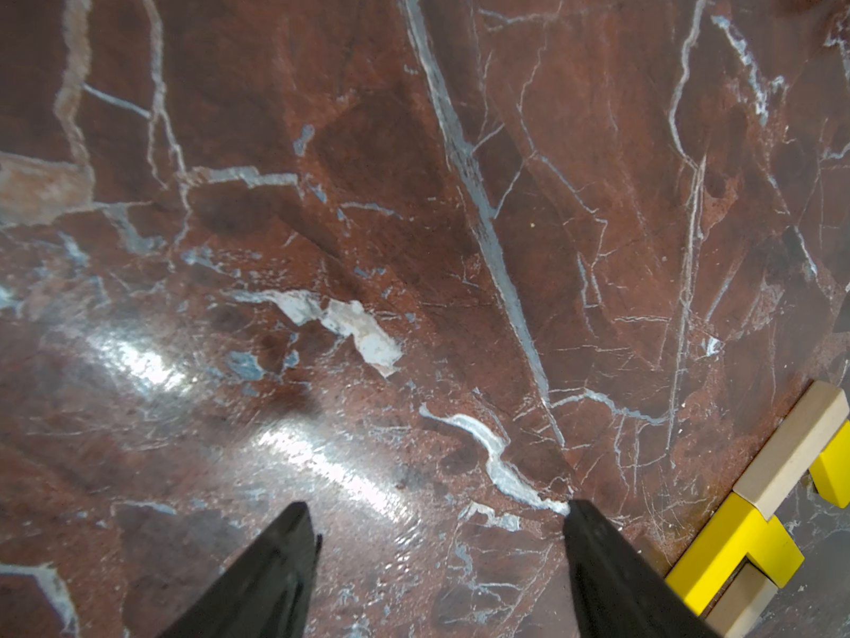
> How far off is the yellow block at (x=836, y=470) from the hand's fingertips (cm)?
32.9
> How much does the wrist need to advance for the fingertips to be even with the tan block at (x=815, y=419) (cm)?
11.3
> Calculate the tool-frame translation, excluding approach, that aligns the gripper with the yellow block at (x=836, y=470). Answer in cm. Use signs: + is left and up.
[-28.4, -11.8]
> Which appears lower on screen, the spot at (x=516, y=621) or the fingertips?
the spot at (x=516, y=621)
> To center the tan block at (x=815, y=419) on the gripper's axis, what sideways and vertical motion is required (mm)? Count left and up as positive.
[-240, -69]
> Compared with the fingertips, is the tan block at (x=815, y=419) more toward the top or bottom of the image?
top
